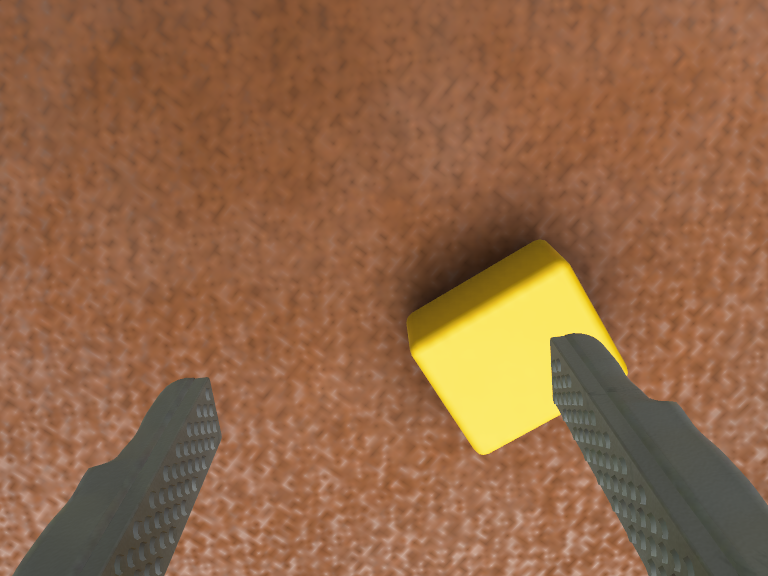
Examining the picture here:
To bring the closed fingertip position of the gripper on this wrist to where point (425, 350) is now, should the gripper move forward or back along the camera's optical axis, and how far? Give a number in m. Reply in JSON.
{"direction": "forward", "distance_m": 0.061}

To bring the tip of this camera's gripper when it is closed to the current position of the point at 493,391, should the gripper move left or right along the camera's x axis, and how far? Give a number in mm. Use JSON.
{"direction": "right", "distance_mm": 37}

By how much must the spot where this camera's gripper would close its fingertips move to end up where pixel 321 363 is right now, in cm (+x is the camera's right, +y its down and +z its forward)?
(-2.4, 0.5, 10.0)

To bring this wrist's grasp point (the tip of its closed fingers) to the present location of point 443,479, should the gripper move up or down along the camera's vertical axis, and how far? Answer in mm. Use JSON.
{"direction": "down", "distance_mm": 54}

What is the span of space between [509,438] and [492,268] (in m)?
0.060

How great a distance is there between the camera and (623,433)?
0.118m

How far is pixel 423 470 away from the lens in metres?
0.281

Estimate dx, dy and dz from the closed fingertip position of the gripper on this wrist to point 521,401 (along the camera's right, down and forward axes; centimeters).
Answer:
(4.7, 1.4, 6.7)

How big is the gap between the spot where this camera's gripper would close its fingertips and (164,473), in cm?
5.7

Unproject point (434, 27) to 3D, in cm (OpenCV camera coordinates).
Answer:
(1.7, -8.7, 23.1)

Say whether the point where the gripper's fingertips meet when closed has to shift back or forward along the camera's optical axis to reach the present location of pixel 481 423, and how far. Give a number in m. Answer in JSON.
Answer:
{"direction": "forward", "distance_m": 0.069}

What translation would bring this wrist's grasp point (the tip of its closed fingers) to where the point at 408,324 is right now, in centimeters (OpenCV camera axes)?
(0.9, -1.1, 8.3)

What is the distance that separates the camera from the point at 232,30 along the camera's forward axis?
0.756 feet

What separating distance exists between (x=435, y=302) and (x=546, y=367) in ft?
0.153

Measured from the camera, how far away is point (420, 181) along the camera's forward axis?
24.6cm

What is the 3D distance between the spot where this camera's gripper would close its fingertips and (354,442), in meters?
0.117

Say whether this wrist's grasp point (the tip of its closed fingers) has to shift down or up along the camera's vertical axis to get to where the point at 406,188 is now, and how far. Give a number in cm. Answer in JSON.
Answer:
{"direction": "up", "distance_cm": 6.0}

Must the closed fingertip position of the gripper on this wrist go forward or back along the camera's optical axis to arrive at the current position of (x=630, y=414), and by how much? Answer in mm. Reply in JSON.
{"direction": "back", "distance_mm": 44}

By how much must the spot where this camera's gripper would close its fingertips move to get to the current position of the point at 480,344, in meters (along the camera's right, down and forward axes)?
(0.032, -0.006, 0.061)

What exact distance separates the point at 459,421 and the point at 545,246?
67 mm
